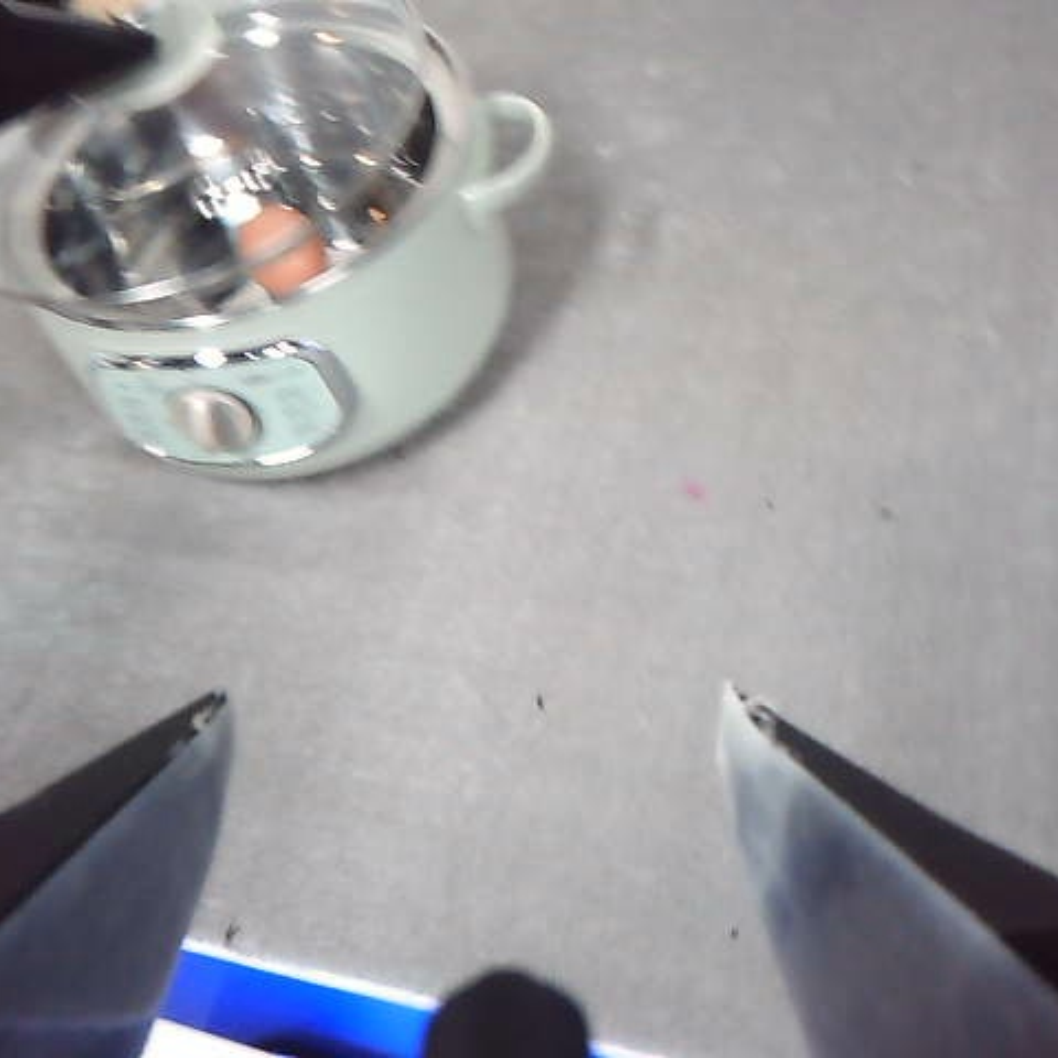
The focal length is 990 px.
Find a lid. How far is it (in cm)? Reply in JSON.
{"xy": [199, 188], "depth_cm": 53.4}
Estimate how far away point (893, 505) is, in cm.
46.7
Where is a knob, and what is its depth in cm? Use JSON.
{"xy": [214, 419], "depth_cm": 44.5}
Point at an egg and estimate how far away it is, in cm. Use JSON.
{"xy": [283, 232], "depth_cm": 54.3}
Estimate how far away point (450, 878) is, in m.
0.42
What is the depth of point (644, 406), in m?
0.52
